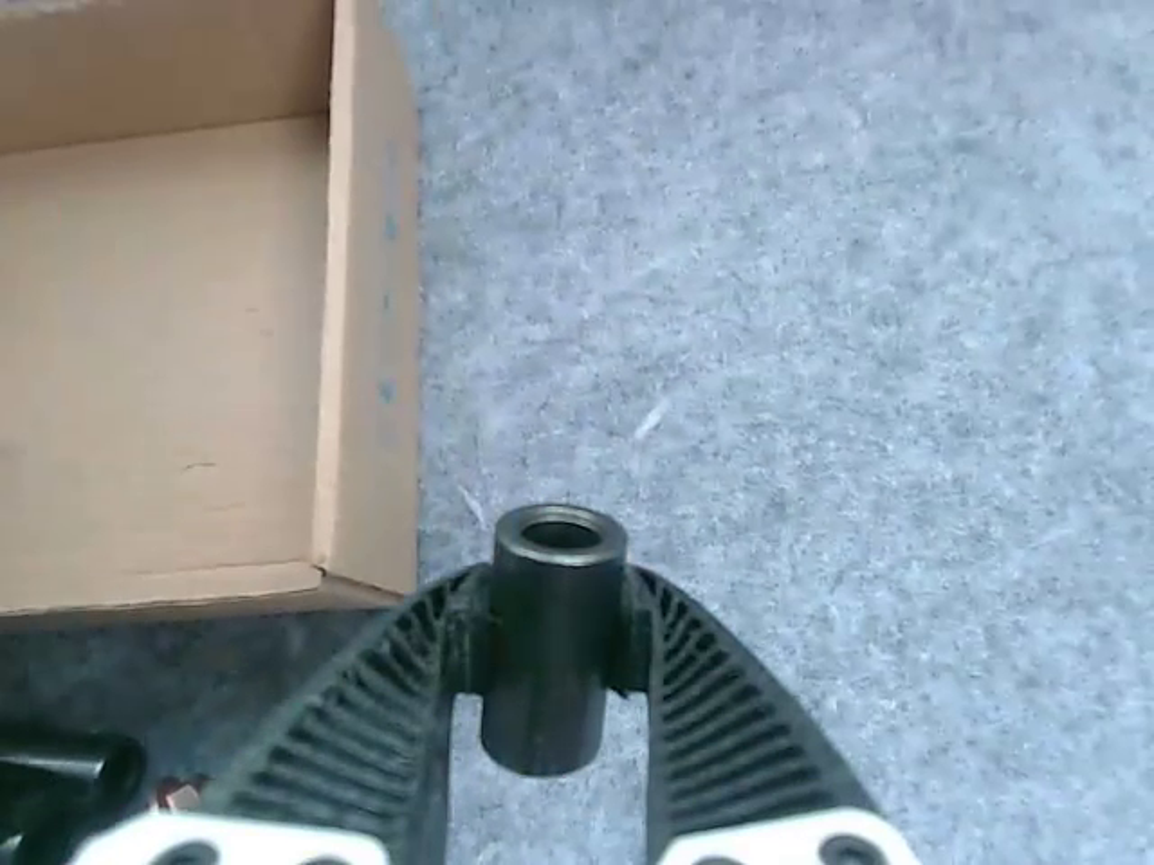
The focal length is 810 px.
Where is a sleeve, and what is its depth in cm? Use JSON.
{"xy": [550, 658], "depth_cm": 11.5}
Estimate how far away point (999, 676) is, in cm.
19.1
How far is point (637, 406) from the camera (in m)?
0.217
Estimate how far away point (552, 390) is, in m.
0.221
